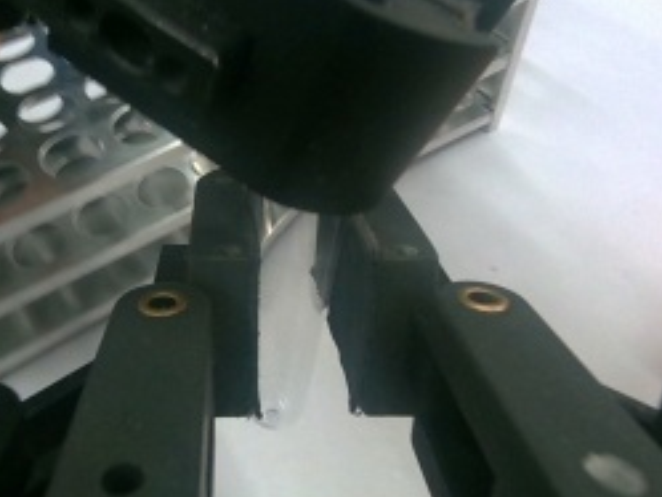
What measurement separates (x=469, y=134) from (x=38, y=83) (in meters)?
0.186

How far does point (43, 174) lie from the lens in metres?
0.160

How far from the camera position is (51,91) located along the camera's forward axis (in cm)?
18.1

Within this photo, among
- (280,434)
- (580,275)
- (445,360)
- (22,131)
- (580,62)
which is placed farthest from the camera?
(580,62)

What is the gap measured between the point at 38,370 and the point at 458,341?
0.181m

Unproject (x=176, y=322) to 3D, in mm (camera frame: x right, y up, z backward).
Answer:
(-19, -9, -68)

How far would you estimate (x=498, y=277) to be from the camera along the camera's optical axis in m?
0.231

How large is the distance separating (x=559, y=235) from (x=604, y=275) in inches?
0.86

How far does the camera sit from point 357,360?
8.8 centimetres

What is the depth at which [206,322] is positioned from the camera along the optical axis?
0.068m

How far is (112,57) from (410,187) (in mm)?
204

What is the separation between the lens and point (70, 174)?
0.526 feet

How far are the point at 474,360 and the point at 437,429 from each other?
18 mm

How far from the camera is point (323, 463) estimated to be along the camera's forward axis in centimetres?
18.8

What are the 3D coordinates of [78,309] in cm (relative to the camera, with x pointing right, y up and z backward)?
(-9.1, -2.2, -19.9)

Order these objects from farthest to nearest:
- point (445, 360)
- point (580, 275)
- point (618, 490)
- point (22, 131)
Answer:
point (580, 275) → point (22, 131) → point (445, 360) → point (618, 490)

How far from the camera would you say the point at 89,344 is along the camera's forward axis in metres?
0.208

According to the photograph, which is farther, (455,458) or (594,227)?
(594,227)

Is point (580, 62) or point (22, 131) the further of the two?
point (580, 62)

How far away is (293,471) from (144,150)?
0.111 metres

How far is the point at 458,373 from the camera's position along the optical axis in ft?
0.230

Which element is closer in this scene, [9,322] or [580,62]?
[9,322]

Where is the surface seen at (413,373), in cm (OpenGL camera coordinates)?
(1.1, -1.8, -8.7)
